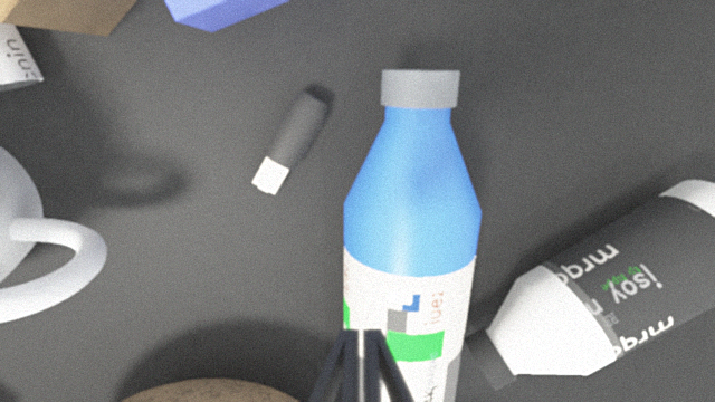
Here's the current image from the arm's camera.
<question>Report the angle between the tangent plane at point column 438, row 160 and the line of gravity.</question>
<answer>approximately 62°</answer>
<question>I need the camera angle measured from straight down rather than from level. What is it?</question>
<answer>approximately 22°</answer>
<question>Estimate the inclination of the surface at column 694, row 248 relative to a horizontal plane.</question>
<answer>approximately 46°</answer>
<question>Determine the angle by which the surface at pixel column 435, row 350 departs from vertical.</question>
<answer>approximately 76°</answer>
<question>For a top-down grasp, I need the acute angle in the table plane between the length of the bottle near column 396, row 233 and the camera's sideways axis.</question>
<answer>approximately 89°</answer>
